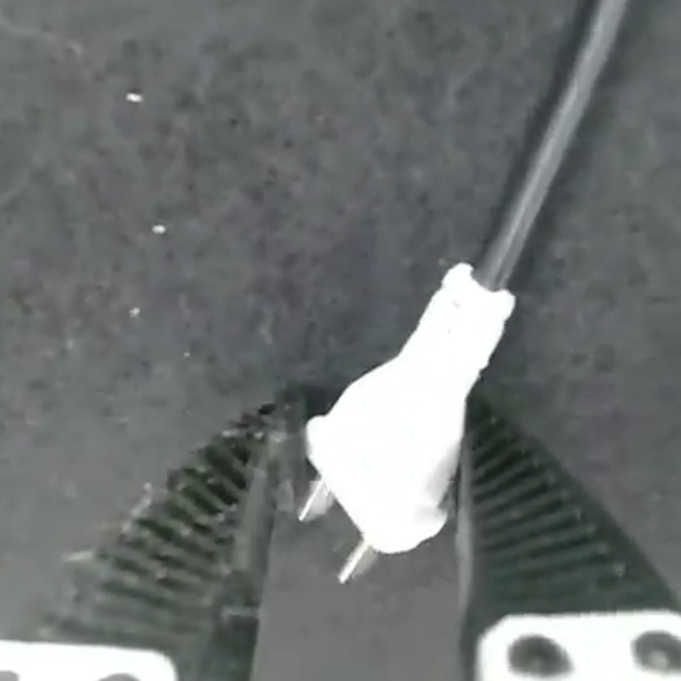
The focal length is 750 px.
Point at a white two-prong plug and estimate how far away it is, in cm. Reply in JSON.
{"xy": [397, 438], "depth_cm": 11.1}
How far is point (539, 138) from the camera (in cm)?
9.7
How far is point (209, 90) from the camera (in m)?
0.097
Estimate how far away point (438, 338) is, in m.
0.109
